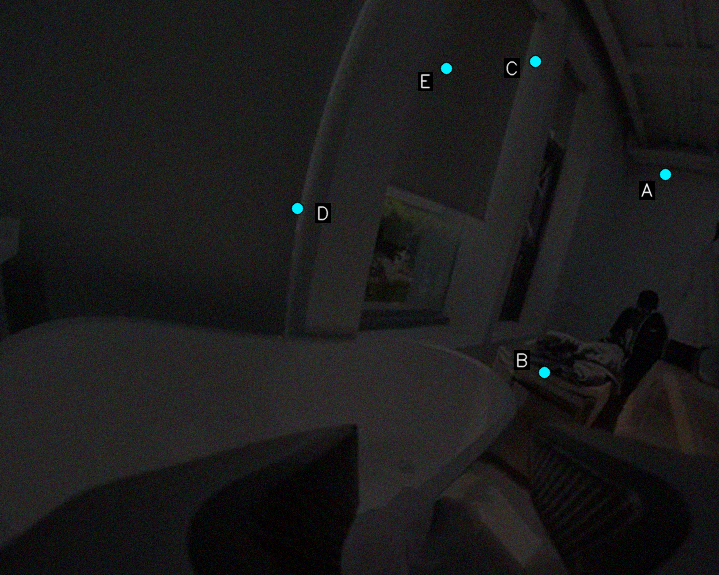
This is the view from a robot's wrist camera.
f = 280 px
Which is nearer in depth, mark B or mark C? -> mark B
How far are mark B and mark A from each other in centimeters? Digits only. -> 314.0
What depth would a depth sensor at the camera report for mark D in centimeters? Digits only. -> 98.8
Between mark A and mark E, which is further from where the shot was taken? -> mark A
